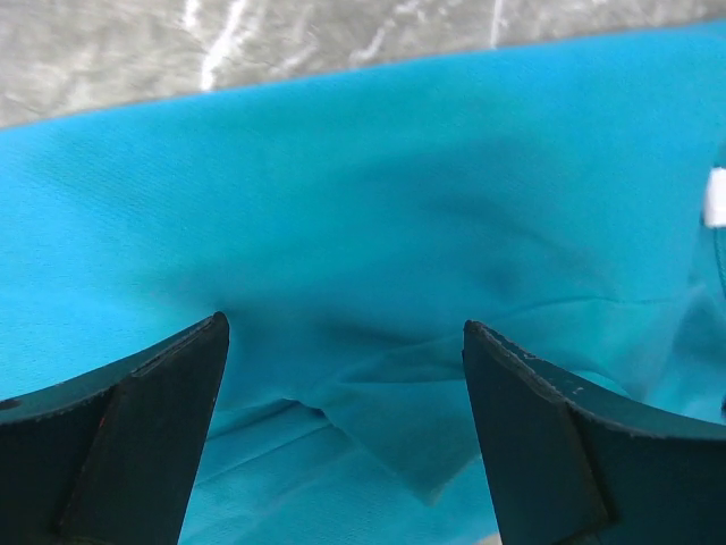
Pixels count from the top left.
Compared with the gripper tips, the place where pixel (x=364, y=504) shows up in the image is lower.
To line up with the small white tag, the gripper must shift right.
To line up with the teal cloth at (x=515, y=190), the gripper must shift right.
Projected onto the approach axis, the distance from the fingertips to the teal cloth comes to 6 centimeters.
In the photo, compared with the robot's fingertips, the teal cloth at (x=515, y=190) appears higher.
